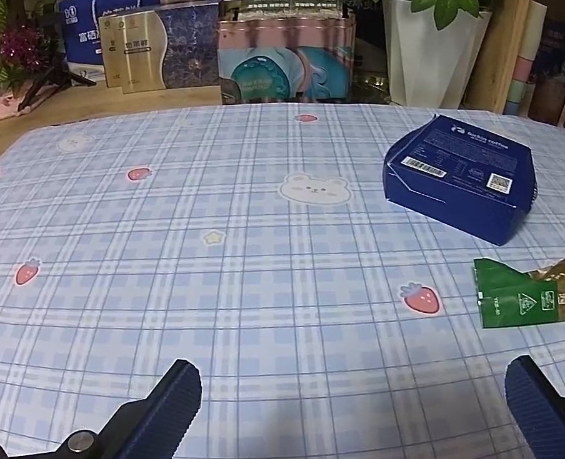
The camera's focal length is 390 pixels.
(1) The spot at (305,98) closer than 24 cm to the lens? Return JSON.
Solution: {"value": false}
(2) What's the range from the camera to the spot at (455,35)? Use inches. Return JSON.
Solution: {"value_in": 18.8}
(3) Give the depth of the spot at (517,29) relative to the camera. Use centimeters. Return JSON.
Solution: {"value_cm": 44.0}
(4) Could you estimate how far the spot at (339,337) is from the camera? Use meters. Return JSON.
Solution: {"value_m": 0.231}
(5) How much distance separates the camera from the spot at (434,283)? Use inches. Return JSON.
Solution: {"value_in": 10.3}
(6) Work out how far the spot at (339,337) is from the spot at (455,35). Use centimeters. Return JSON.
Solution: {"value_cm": 48.5}
